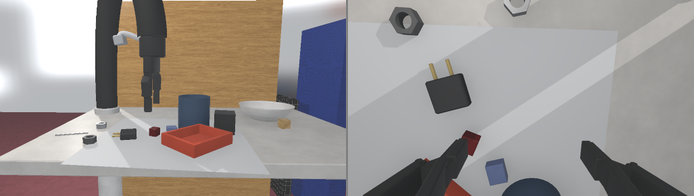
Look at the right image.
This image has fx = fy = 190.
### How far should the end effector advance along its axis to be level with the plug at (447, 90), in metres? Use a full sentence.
The forward distance from the fingertips along the gripper's pointing direction to the plug at (447, 90) is 0.042m.

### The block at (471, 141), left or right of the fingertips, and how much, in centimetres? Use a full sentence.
The TCP must translate sideways to align with the block at (471, 141), by 5.9cm to the left.

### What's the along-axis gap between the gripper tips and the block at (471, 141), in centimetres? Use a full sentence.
Counting only the direction the gripper points, the block at (471, 141) is ahead of the jaw tips by 3.9cm.

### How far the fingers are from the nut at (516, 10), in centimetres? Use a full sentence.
The gap between the jaw tips and the nut at (516, 10) is about 14.1cm.

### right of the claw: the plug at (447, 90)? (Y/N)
N

